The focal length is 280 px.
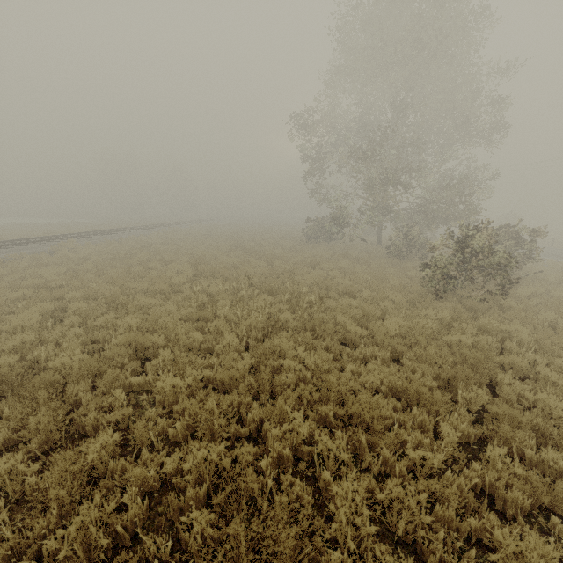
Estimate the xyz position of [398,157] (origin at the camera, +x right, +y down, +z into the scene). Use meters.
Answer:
(8.18, -8.73, 19.75)

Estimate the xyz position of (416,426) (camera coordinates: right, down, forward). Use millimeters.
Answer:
(2249, 2410, 4688)

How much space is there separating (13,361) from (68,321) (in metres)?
2.17

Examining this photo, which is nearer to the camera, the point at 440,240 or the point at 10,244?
the point at 440,240

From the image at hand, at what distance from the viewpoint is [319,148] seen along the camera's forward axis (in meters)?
24.2

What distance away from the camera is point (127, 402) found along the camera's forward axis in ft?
17.5

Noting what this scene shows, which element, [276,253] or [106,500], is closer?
[106,500]

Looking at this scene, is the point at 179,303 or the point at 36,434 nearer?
the point at 36,434

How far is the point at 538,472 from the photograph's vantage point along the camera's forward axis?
3943 mm

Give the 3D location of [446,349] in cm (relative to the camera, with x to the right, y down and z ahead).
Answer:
(400, 165, 682)

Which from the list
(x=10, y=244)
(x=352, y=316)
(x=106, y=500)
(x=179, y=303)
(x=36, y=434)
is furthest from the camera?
(x=10, y=244)

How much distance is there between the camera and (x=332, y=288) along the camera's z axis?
38.4ft

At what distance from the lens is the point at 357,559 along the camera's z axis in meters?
2.79

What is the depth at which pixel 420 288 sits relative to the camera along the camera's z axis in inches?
454

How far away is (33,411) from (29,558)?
7.39 ft

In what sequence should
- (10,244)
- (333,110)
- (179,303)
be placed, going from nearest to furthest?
(179,303), (10,244), (333,110)

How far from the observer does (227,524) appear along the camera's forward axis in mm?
3357

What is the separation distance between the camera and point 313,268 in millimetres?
16547

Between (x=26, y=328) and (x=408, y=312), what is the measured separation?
1037 centimetres

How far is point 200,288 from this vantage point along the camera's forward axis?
10859 millimetres

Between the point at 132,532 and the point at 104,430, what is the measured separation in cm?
151
